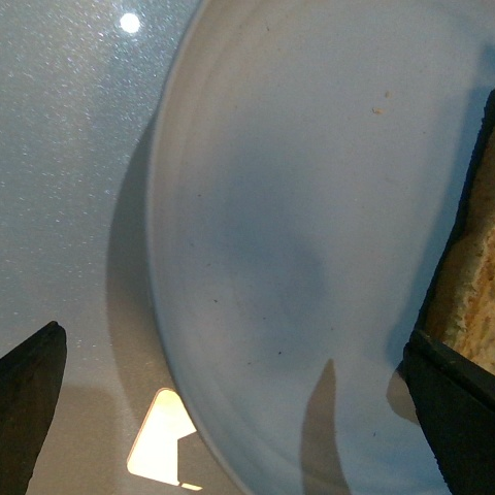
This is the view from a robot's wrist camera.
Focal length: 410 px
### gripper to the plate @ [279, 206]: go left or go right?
right

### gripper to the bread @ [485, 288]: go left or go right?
right

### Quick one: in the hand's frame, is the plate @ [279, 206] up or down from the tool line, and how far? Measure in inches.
up: 0.8

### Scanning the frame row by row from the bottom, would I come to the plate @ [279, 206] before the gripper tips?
no

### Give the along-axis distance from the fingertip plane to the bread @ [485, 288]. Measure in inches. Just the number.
0.9

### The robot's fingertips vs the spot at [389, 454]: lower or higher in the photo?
higher

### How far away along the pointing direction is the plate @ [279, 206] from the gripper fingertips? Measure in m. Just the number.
0.035

